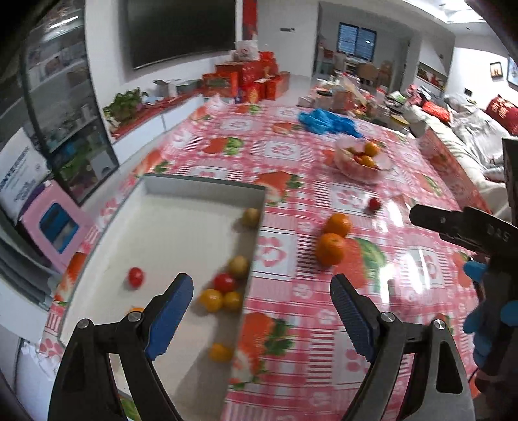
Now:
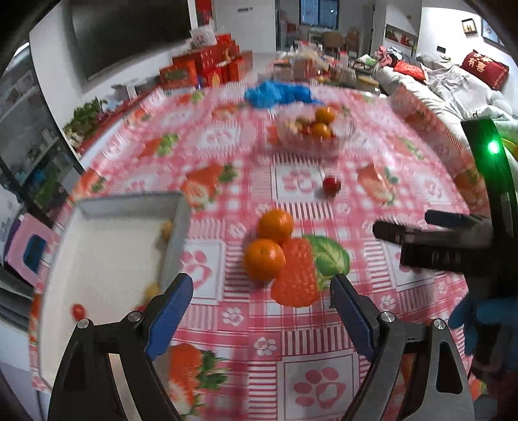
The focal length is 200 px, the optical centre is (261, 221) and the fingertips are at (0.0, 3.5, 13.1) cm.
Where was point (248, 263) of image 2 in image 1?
[321, 249]
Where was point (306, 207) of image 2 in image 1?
[355, 218]
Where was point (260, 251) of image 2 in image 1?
[331, 242]
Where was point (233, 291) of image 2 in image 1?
[303, 271]
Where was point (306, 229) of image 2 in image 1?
[355, 234]
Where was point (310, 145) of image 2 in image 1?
[358, 172]
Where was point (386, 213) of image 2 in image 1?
[412, 232]
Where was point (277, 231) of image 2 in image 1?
[341, 229]
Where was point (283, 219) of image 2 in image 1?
[346, 221]
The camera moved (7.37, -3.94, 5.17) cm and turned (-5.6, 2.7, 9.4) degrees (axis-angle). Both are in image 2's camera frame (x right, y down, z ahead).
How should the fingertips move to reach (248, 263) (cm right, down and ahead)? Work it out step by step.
In image 1: (321, 249)
Lens distortion: small
With the camera's turn undone = (321, 249) rotated by (5.6, -2.7, -9.4) degrees = (313, 220)
Disparity in x = 313 - 248 = 65 px
Pixels from centre = 313 - 261 = 52 px
Depth = (focal length * move right - pixels from centre * move ahead) / disparity = (200 * 7.37 - 52 * 5.17) / 65 = (1474 - 268.84) / 65 = 1205.16 / 65 = 18.5 cm
Right of the camera = (x - centre x) * depth / focal length = (248 - 261) * 18.5 / 200 = -1.2 cm
Down from the camera = (y - centre y) * depth / focal length = (263 - 221) * 18.5 / 200 = 3.9 cm
From the fingertips = (right, down, depth) - fingertips = (-1.2, 3.9, 18.5) - (0.0, 3.5, 13.1) = (-1.2, 0.4, 5.4) cm
Between the fingers? no
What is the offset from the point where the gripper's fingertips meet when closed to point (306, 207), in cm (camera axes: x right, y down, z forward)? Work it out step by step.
In image 1: (355, 218)
Lens distortion: too large to triangulate
Estimated depth: about 24.0 cm
Right of the camera: about 5.6 cm
Down from the camera: about -1.7 cm
From the fingertips = (right, down, depth) - fingertips = (5.6, -1.7, 24.0) - (0.0, 3.5, 13.1) = (5.6, -5.2, 10.9) cm
Between the fingers? no
